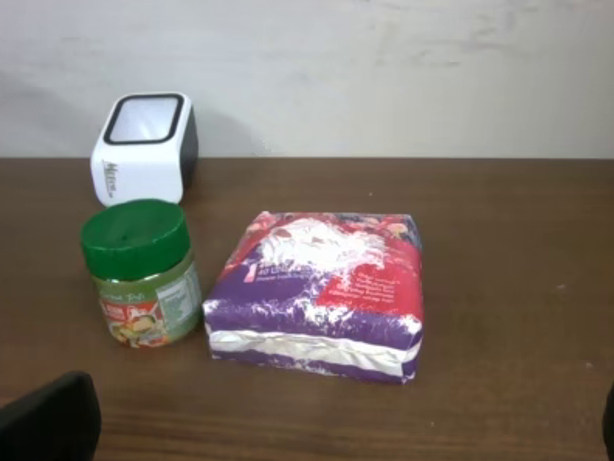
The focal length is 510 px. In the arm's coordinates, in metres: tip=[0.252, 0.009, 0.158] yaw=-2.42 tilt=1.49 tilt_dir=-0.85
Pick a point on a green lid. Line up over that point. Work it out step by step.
Green lid: pixel (135, 235)
Spot straight below the gripper: below the image
Gap right in the image ≈ -0.134 m
Gap up in the image ≈ 0.200 m
Image right, in the arm's axes = (cos(yaw), sin(yaw)) = (cos(-2.42), sin(-2.42)) = (-0.751, -0.661)
Image up, in the arm's axes = (-sin(yaw), cos(yaw)) = (0.661, -0.751)
Move = gap right × image right + gap up × image up = -0.134 × (-0.751, -0.661) + 0.200 × (0.661, -0.751) = (0.233, -0.062) m
Goal = tip + move = (0.252, 0.009) + (0.233, -0.062) = (0.485, -0.053) m
Distance to move = √(0.233² + (-0.062)²) = 0.241 m
Lined up before the move (within 0.02 m)? 0.241 ≥ 0.02, so no
